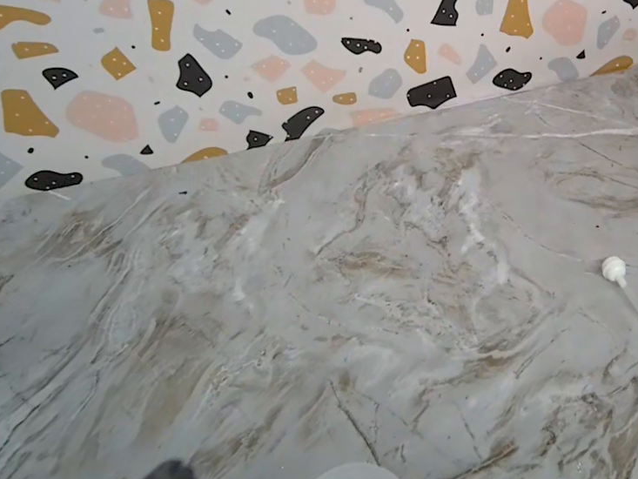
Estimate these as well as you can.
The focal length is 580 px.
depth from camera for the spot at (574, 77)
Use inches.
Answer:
About 26.3 in
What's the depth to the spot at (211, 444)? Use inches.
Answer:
About 17.4 in
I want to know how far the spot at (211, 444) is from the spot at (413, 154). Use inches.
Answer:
About 12.0 in
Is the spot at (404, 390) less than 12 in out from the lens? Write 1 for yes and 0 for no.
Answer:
0
